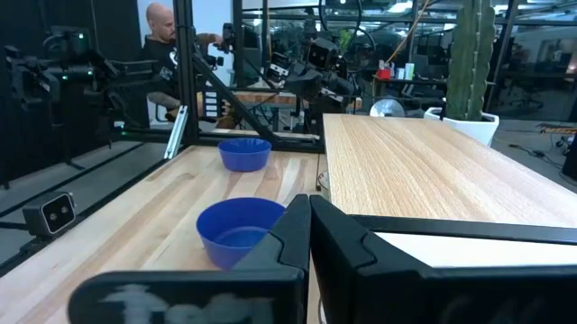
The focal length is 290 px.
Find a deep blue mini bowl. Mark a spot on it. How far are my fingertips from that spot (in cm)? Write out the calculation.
Where the fingertips would meet: pixel (315, 211), depth: about 10.9 cm
Deep blue mini bowl: pixel (247, 162), depth: about 62.2 cm
Forward = object depth - fingertip depth = 62.2 - 10.9 = 51.3 cm
Right of the fingertips: about -9.3 cm
Down from the fingertips: about -1.6 cm
Total distance = sqrt(forward^2 + right^2 + down^2) = sqrt(51.3^2 + (-9.3)^2 + (-1.6)^2) = 52.2 cm
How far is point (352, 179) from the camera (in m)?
0.24
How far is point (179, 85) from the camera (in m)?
0.74
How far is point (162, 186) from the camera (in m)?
0.55
